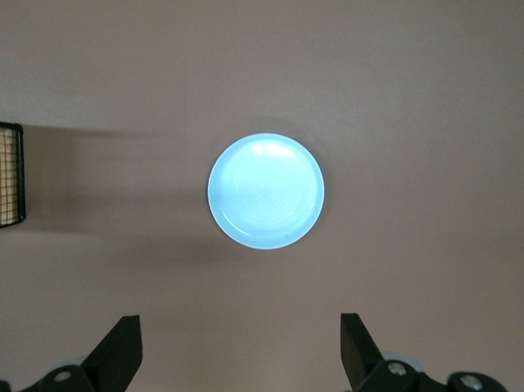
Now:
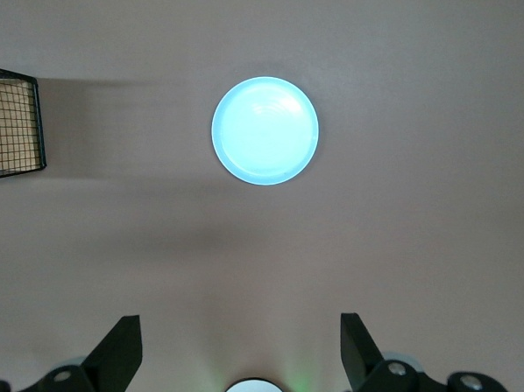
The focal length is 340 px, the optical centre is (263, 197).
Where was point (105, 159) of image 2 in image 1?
[91, 214]
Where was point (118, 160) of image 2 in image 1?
[105, 215]
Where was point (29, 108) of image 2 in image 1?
[10, 158]
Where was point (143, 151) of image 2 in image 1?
[132, 207]
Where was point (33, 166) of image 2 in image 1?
[10, 220]
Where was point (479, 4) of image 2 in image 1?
[494, 68]
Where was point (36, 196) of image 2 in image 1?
[12, 250]
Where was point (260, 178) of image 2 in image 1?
[259, 240]
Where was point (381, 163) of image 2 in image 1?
[390, 227]
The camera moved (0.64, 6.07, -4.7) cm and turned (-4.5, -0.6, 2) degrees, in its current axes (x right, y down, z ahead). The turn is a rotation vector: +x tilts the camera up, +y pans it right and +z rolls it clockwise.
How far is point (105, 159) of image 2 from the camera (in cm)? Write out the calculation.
In image 1: (91, 214)
Lens distortion: small
Corrected for the turn = (91, 214) rotated by (4.5, 0.6, -2) degrees = (96, 193)
Parallax in y = 193 - 159 = 34 px
Pixels from centre = 193 - 197 = -4 px
Depth = (focal length * move down - pixels from centre * move ahead) / parallax = (340 * 6.07 - (-4) * (-4.7)) / 34 = (2063.8 - 18.8) / 34 = 2045 / 34 = 60.1 cm
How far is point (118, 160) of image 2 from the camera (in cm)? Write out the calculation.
In image 1: (105, 215)
Lens distortion: small
Corrected for the turn = (105, 215) rotated by (4.5, 0.6, -2) degrees = (110, 194)
Parallax in y = 194 - 160 = 34 px
Pixels from centre = 194 - 197 = -3 px
Depth = (focal length * move down - pixels from centre * move ahead) / parallax = (340 * 6.07 - (-3) * (-4.7)) / 34 = (2063.8 - 14.1) / 34 = 2049.7 / 34 = 60.3 cm
